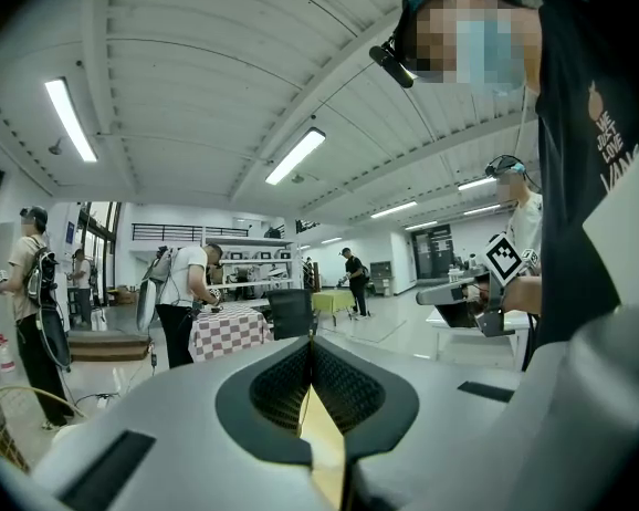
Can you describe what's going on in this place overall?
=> Several people are standing and working in a large, bright indoor room with a white ceiling and long lights. Some wear headgear and backpacks, and there are tables and shelves around the room. A gripper's dark jaws are in the foreground.
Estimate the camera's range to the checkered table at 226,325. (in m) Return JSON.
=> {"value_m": 1.30}
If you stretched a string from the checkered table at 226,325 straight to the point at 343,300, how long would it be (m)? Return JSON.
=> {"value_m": 2.62}
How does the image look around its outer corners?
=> The corners are darkened, with a wide-angle lens bending the view.
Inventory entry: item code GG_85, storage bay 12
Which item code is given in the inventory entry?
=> The item code given is GG_85.
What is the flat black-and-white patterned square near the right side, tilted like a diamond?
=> A fiducial marker
